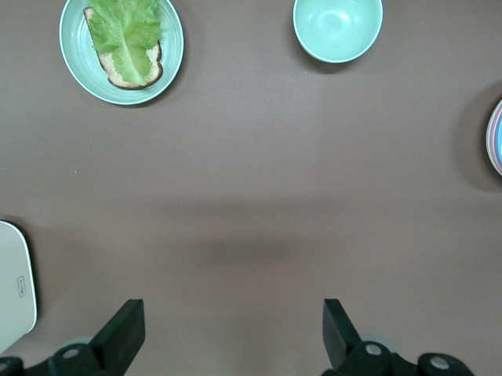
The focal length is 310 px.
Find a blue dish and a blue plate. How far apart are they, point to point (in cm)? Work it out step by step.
Blue dish: at (337, 30), depth ~ 49.6 cm
Blue plate: at (79, 54), depth ~ 49.9 cm
Offset across the image ~ 42.8 cm
Depth offset = 49.9 - 49.6 = 0.3 cm
Distance = sqrt(offset across the image**2 + depth offset**2) = sqrt(42.8**2 + 0.3**2) = 42.8 cm
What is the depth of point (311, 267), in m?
0.578
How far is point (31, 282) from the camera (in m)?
0.566
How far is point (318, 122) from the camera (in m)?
0.532
